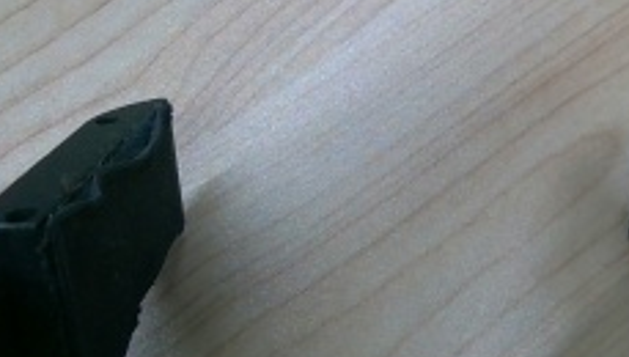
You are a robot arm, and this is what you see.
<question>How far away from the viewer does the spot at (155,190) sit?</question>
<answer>The spot at (155,190) sits about 8.4 cm away.</answer>
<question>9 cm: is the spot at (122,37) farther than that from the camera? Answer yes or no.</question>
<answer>Yes.</answer>
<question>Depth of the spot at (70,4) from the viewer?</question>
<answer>It's about 12.4 cm away.</answer>
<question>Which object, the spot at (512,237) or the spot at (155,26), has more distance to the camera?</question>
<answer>It's the spot at (155,26).</answer>
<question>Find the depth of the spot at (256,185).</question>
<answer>I'd say 10.6 cm.</answer>
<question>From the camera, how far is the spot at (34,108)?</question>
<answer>The spot at (34,108) sits about 11.5 cm away.</answer>
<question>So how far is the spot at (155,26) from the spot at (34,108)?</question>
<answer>Close to 2.7 cm.</answer>
